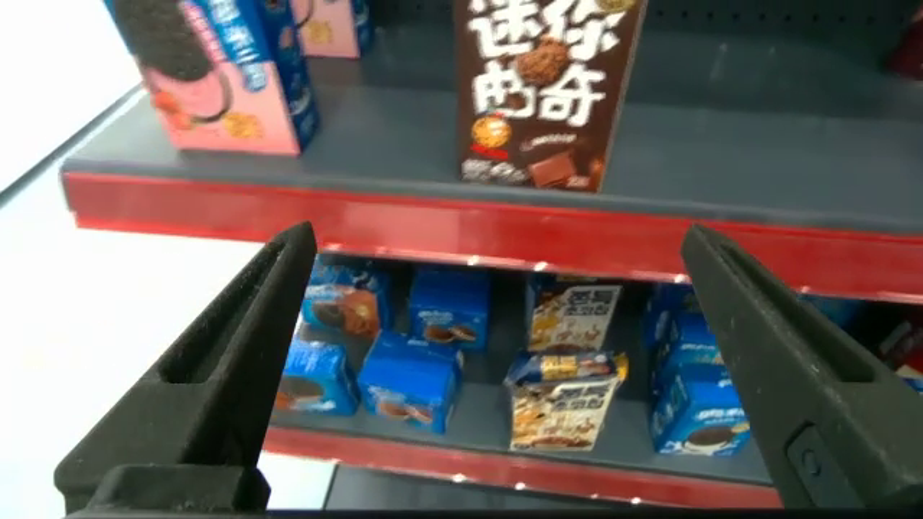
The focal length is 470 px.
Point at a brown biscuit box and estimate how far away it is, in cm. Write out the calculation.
Location: (545, 87)
Opposite edges: (460, 96), (623, 96)
Size in pixels = 623 - 460 = 163 px
Actual size ~ 8.6 cm
Depth = focal length * actual size / size in pixels = 470 * 8.6 / 163 = 24.8 cm
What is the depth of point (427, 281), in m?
0.638
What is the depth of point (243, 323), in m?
0.093
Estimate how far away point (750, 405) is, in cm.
9.8
